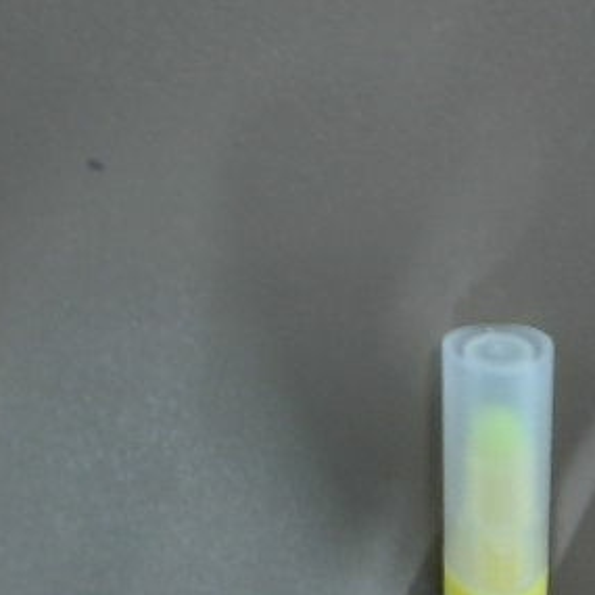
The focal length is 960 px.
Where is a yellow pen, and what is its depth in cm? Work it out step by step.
Pixel: (497, 366)
Opposite edges: (443, 494), (548, 494)
Apparent size = 548 − 443 = 105 px
Physical size ≈ 1.6 cm
Depth = focal length × physical size ÷ apparent size = 960 × 1.6 ÷ 105 = 14.6 cm
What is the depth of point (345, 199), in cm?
14.7
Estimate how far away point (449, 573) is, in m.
0.152
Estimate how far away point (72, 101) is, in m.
0.143
